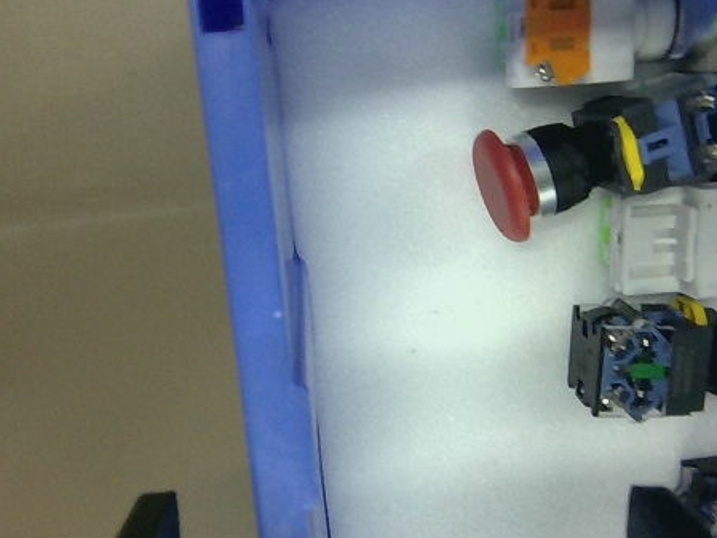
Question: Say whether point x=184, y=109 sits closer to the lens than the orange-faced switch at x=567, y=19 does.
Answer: no

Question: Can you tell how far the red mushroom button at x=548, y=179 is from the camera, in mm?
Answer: about 226 millimetres

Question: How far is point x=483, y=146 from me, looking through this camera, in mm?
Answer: about 237 millimetres

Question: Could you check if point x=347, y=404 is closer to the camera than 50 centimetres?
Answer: yes

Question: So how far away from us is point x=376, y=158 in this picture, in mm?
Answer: about 257 millimetres

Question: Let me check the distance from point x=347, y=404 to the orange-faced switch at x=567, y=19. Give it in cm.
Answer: about 15.6 centimetres

